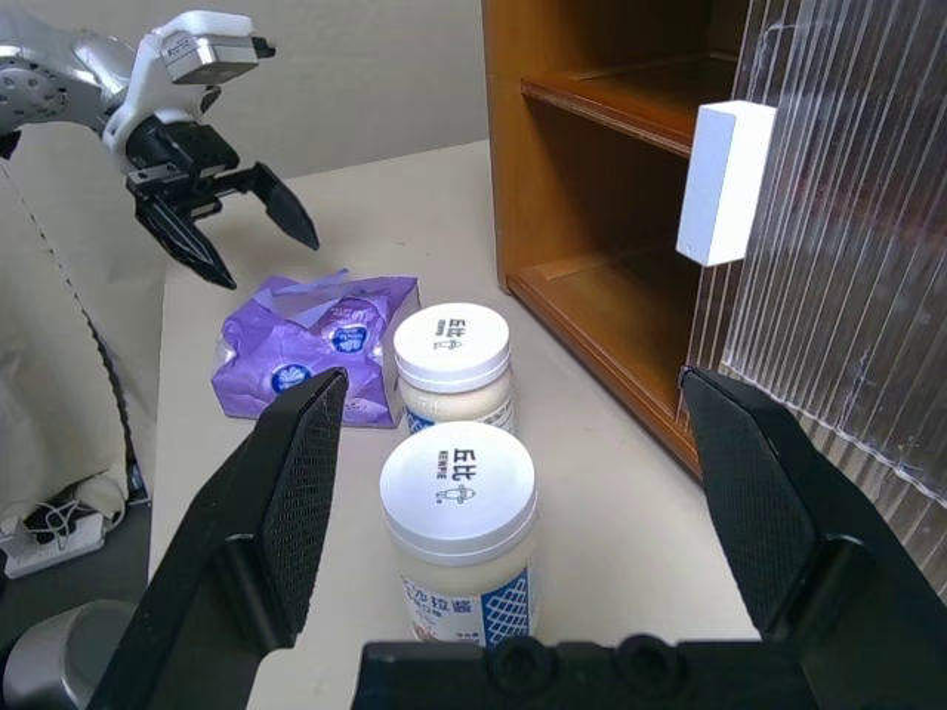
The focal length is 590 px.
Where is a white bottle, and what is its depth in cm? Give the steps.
Position in the image: (459, 481)
Endpoints: (391, 535), (535, 533)
Apparent span = √((535 - 391)² + (535 - 533)²) = 144 px
Physical span ≈ 4.8 cm
Depth = focal length · physical span / apparent span = 590 · 4.8 / 144 = 19.7 cm
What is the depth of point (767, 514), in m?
0.08
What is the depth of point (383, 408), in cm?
34.6
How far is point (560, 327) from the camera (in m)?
0.39
